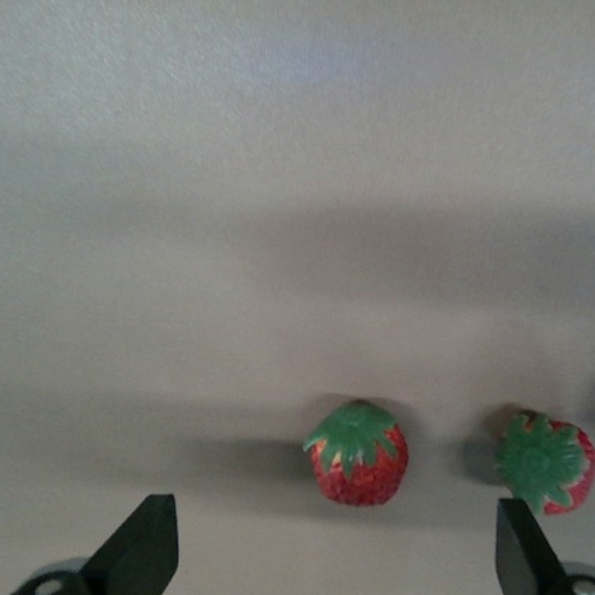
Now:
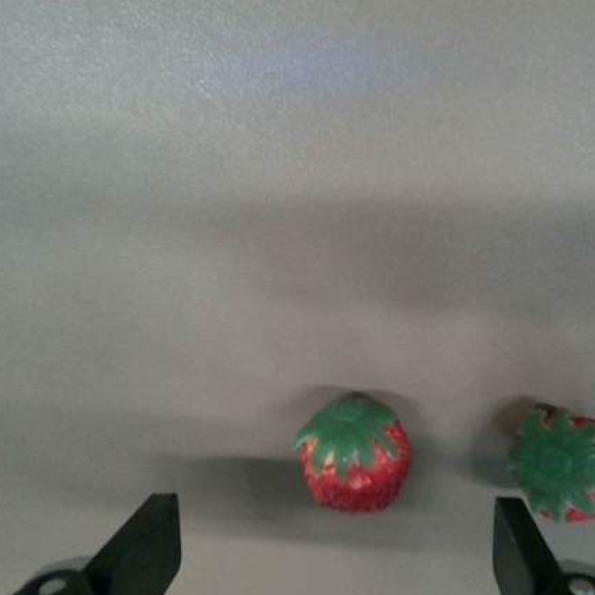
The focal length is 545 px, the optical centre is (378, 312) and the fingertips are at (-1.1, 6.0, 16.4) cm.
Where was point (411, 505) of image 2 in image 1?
[409, 499]
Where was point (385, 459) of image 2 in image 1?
[385, 459]
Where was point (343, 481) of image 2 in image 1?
[348, 478]
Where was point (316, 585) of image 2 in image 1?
[322, 569]
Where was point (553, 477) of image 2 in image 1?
[533, 475]
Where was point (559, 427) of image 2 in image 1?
[538, 430]
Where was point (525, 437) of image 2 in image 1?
[509, 439]
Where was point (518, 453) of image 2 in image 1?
[503, 454]
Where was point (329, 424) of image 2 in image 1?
[336, 427]
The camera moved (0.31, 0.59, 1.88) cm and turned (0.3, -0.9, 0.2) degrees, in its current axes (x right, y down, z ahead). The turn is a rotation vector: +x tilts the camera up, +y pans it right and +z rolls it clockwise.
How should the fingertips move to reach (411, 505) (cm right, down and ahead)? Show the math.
In image 1: (409, 499)
Lens distortion: small
With the camera's turn undone = (409, 499) rotated by (-0.3, 0.9, -0.2) degrees = (418, 502)
Shift in x = 418 - 411 = 7 px, too small to triangulate
Estimated depth ≈ 17.3 cm
Right of the camera = (x - centre x) · depth / focal length = (411 - 378) · 17.3 / 545 = 1.0 cm
Down from the camera = (y - centre y) · depth / focal length = (505 - 312) · 17.3 / 545 = 6.1 cm
Offset = (right, down, depth) - fingertips = (1.0, 6.1, 17.3) - (-1.1, 6.0, 16.4) = (2.1, 0.1, 0.9) cm
Is that point where the fingertips would close? maybe
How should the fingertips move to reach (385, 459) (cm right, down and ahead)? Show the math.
In image 1: (385, 459)
Lens distortion: small
With the camera's turn undone = (385, 459) rotated by (-0.3, 0.9, -0.2) degrees = (394, 462)
Shift in x = 394 - 385 = 9 px, too small to triangulate
Estimated depth ≈ 14.7 cm
Right of the camera = (x - centre x) · depth / focal length = (385 - 378) · 14.7 / 545 = 0.2 cm
Down from the camera = (y - centre y) · depth / focal length = (459 - 312) · 14.7 / 545 = 4.0 cm
Offset = (right, down, depth) - fingertips = (0.2, 4.0, 14.7) - (-1.1, 6.0, 16.4) = (1.3, -2.0, -1.7) cm
Is that point where the fingertips would close? no
